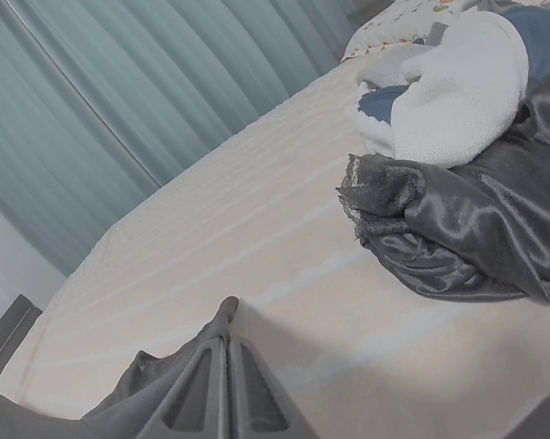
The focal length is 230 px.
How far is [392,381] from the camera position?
0.356ft

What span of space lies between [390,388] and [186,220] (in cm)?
44.9

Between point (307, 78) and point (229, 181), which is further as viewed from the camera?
point (307, 78)

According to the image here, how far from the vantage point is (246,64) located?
46.85 inches

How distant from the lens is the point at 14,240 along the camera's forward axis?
4.402 ft

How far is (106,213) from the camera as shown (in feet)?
4.93

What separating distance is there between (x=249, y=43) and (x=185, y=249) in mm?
1300

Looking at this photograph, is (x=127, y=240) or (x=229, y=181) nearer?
(x=229, y=181)

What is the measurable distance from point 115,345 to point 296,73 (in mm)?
1481

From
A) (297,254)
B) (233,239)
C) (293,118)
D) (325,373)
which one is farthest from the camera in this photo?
(293,118)

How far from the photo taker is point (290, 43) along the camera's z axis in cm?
117.3

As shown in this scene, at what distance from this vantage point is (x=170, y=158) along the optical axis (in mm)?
1387

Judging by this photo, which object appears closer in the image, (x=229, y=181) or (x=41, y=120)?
(x=229, y=181)

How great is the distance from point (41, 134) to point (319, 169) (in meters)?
1.94

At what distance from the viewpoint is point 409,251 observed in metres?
0.14

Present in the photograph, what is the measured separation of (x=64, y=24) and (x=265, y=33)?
127.2cm

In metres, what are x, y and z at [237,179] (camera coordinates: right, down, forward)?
(-0.079, -0.085, 0.493)

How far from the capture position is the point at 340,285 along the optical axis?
175mm

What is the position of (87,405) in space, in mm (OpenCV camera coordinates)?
(-208, 229, 174)

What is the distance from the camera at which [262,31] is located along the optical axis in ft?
3.67

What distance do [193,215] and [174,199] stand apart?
28.4 cm

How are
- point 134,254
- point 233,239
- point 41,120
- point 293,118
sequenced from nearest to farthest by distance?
1. point 233,239
2. point 134,254
3. point 293,118
4. point 41,120

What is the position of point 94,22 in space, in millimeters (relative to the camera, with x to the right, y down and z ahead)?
(-998, -1210, 864)
